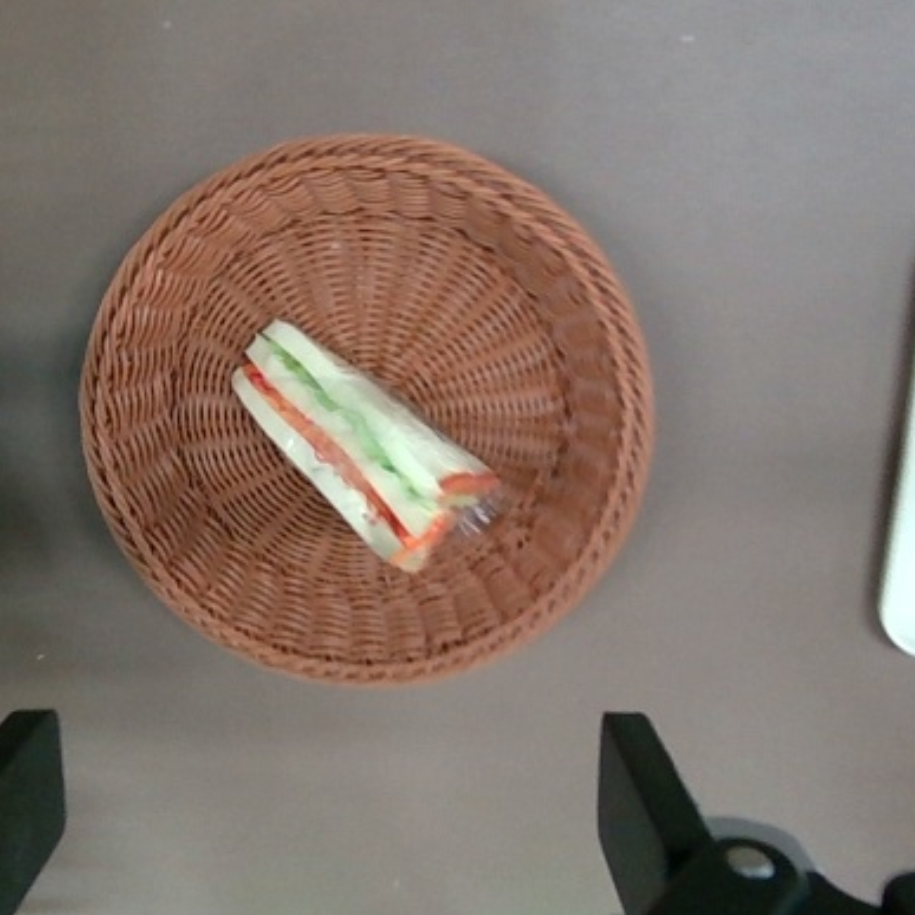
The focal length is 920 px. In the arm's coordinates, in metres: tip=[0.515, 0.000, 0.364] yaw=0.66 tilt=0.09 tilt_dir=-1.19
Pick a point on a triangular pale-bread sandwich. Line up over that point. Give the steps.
Triangular pale-bread sandwich: at (358, 445)
Where the gripper would land: (394, 370)
Gap right in the image ≈ -0.015 m
Gap up in the image ≈ -0.021 m
Image right, in the arm's axes = (cos(yaw), sin(yaw)) = (cos(0.66), sin(0.66)) = (0.790, 0.613)
Image up, in the arm's axes = (-sin(yaw), cos(yaw)) = (-0.613, 0.790)
Move = gap right × image right + gap up × image up = -0.015 × (0.790, 0.613) + (-0.021) × (-0.613, 0.790) = (0.001, -0.026) m
Goal = tip + move = (0.515, 0.000) + (0.001, -0.026) = (0.516, -0.026) m
Distance to move = √(0.001² + (-0.026)²) = 0.026 m
Lined up already (within 0.02 m)? 0.026 ≥ 0.02, so no
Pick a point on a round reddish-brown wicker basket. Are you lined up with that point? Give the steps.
Round reddish-brown wicker basket: at (566, 358)
Where the gripper would land: (394, 370)
Gap right in the image ≈ 0.093 m
Gap up in the image ≈ 0.005 m
Image right, in the arm's axes = (cos(yaw), sin(yaw)) = (cos(0.66), sin(0.66)) = (0.790, 0.613)
Image up, in the arm's axes = (-sin(yaw), cos(yaw)) = (-0.613, 0.790)
Move = gap right × image right + gap up × image up = 0.093 × (0.790, 0.613) + 0.005 × (-0.613, 0.790) = (0.070, 0.061) m
Goal = tip + move = (0.515, 0.000) + (0.070, 0.061) = (0.585, 0.061) m
Distance to move = √(0.070² + 0.061²) = 0.093 m
Lined up (within 0.02 m)? 0.093 ≥ 0.02, so no
